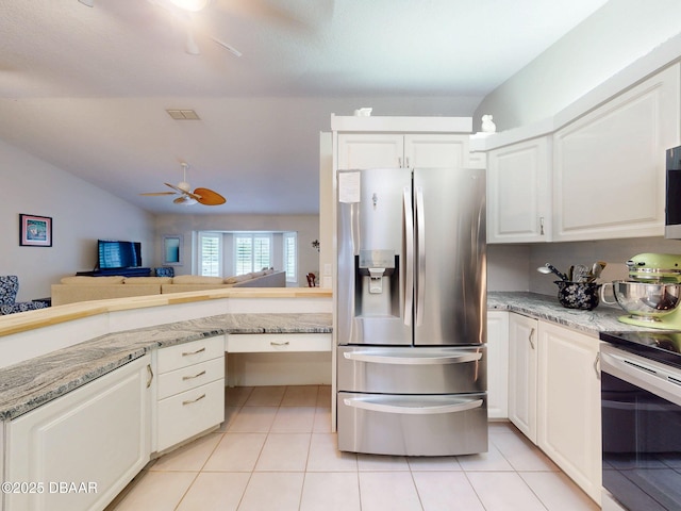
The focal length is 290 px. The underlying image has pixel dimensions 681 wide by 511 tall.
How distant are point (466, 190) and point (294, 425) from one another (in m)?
1.92

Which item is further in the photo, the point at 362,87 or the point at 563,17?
the point at 362,87

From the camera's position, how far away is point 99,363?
1249mm

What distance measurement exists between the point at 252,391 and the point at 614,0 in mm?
3686

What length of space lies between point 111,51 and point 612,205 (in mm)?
3648

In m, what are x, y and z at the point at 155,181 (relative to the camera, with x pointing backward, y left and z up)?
(-5.82, 3.75, 1.50)

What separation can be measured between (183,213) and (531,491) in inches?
348

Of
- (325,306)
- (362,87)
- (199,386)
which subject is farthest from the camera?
(362,87)

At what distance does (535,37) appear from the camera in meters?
2.04

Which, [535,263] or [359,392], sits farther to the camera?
[535,263]

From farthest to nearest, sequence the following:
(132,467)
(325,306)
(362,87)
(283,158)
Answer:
(283,158)
(362,87)
(325,306)
(132,467)

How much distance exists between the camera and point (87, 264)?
611 cm

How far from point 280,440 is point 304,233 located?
6.69 metres

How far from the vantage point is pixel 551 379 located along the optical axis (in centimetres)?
152

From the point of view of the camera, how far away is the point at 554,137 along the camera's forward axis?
6.15 feet

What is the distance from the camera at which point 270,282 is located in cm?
488

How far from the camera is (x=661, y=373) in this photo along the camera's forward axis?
0.99 meters

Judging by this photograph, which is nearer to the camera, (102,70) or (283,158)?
(102,70)

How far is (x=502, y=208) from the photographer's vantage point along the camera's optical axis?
7.11 feet

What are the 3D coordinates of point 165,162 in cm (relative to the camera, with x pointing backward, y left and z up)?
(-499, 304, 162)

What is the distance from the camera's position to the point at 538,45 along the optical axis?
2109mm

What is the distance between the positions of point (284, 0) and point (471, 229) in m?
1.81

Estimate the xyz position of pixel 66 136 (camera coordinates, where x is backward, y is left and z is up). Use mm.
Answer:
(-4410, 4214, 1825)
